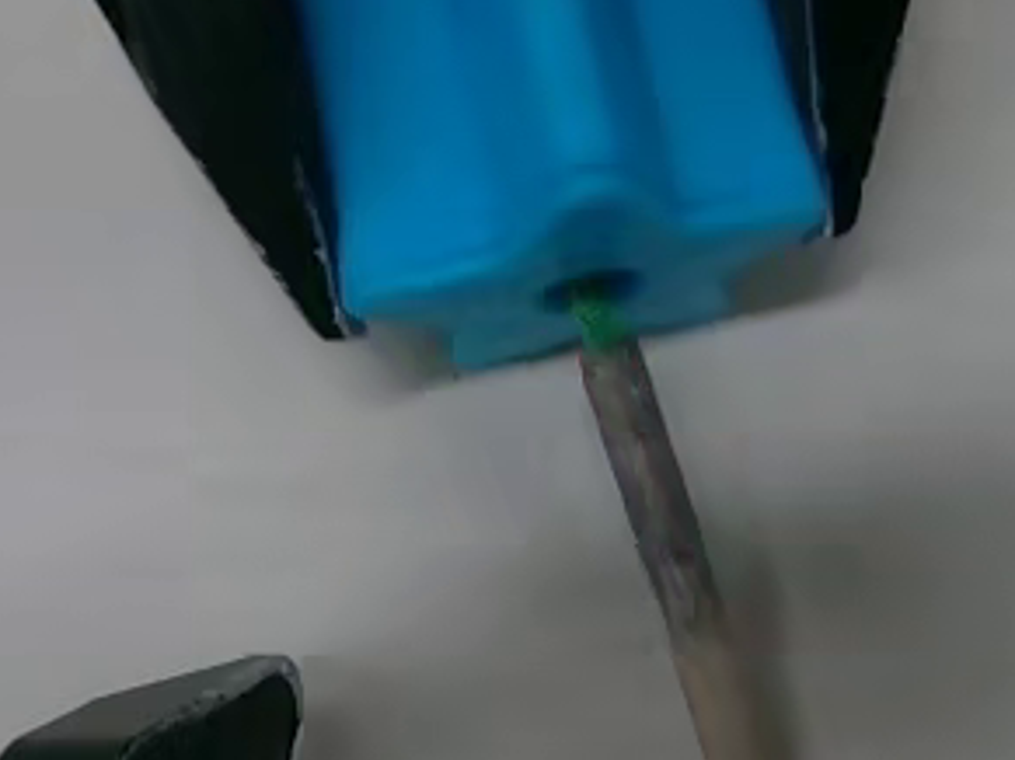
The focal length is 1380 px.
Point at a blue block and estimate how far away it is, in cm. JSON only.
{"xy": [556, 102], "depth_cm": 8.3}
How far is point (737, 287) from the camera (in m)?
0.11
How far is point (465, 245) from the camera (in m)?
0.09
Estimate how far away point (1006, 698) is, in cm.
10.8
